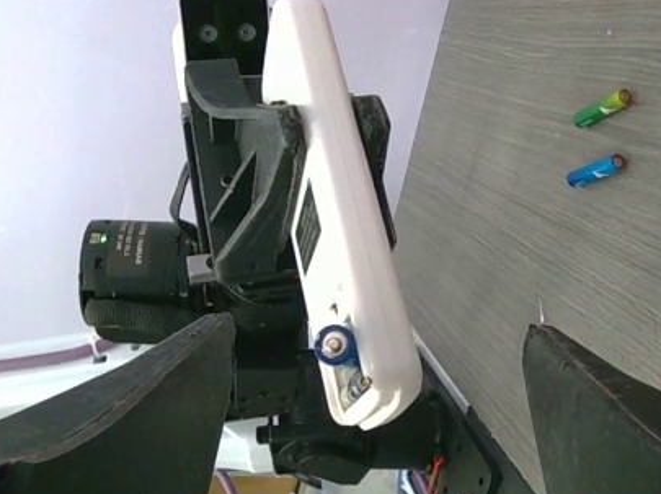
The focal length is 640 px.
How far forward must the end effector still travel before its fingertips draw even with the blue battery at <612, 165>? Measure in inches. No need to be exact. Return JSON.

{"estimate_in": 8}

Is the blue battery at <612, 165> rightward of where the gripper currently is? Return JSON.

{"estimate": true}

